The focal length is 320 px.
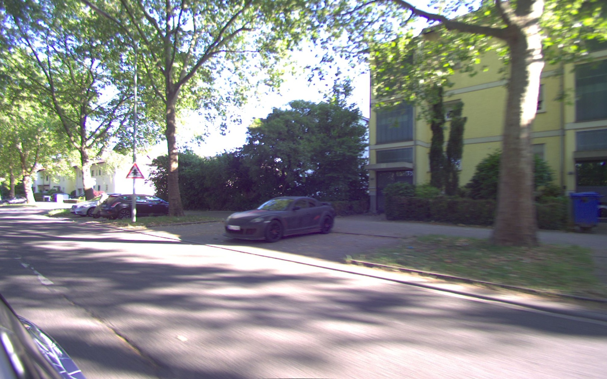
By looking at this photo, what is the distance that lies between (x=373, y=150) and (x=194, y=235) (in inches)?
479

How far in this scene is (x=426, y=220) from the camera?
13406mm

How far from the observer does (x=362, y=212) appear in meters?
18.5

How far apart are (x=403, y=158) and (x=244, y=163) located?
9.88 meters

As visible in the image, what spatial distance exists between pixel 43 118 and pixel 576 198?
45896mm

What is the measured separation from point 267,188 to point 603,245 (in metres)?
15.2

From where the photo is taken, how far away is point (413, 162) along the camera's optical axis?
57.2 ft

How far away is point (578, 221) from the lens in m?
10.4

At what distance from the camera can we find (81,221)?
17.5m

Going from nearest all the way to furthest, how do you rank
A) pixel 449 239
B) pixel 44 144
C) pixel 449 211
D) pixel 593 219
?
pixel 449 239, pixel 593 219, pixel 449 211, pixel 44 144

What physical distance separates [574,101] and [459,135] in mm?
5613

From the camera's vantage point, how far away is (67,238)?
10777 mm

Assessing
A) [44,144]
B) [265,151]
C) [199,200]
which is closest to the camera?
[265,151]

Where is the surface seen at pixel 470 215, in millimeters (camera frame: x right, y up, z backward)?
(6690, -1036, -12299)

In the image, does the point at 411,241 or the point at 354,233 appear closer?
the point at 411,241

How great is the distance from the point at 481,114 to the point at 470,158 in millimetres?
2247

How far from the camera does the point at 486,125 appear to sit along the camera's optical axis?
16.4 m

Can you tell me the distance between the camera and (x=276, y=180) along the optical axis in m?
19.7

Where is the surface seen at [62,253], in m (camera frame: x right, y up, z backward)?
(-5.98, -1.59, -7.99)

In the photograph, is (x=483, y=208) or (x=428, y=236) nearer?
(x=428, y=236)

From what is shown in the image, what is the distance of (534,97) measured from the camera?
7070mm

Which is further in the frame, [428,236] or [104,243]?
[104,243]

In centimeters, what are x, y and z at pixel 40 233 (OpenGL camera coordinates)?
(-1016, -171, -1240)
